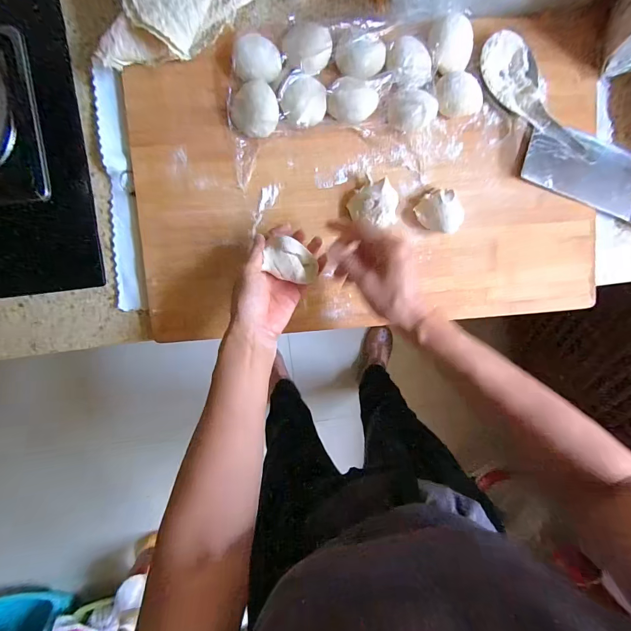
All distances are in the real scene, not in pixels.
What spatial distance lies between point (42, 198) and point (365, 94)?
44.1 centimetres

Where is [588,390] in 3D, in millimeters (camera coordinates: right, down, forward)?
(619, 170, 775)

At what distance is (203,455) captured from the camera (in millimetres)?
313

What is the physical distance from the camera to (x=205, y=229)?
0.461 m

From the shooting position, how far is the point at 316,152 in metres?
0.459

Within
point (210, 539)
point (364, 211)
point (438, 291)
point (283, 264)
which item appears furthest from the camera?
point (438, 291)

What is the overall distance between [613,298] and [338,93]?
0.706 metres

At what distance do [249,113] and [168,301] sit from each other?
26.5cm

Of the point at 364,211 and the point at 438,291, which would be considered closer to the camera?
the point at 364,211

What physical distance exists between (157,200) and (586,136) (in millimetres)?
598

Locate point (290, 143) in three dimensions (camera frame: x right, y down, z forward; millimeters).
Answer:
(-34, -228, 453)

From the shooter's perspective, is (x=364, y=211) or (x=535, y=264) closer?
(x=364, y=211)

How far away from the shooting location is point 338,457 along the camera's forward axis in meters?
0.753

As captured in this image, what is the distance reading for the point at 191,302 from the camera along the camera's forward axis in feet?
1.533

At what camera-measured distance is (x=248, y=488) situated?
316 millimetres

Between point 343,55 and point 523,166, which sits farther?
point 523,166

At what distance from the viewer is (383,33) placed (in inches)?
16.68

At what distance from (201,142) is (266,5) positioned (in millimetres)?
209

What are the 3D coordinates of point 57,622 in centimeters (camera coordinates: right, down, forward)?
(-83.8, 99.9, 111.1)

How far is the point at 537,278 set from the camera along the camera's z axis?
502mm

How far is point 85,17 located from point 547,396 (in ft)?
2.314

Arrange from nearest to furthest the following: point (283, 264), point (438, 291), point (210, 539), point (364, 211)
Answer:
point (210, 539) → point (283, 264) → point (364, 211) → point (438, 291)

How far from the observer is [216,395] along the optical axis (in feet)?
1.128
